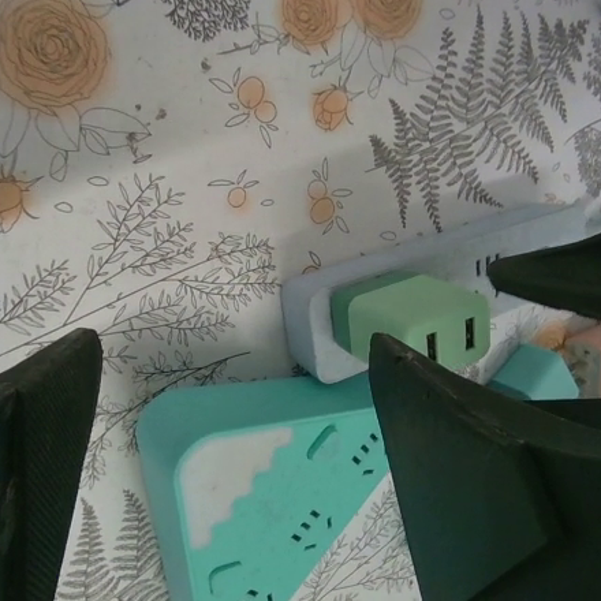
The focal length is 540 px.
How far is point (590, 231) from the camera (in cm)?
32.7
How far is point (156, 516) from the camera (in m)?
0.213
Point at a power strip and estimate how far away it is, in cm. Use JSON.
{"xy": [456, 256], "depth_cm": 24.3}
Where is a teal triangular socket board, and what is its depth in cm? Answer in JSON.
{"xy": [258, 470], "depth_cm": 20.1}
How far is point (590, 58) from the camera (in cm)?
29.5
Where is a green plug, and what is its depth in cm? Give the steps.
Position in the image: (441, 320)
Opposite edges: (332, 312), (489, 325)
Span in the image = √((489 - 332)² + (325 - 312)²) = 158 px
Physical span ≈ 5.7 cm
Depth = focal length · physical span / span in the image = 540 · 5.7 / 158 = 19.5 cm
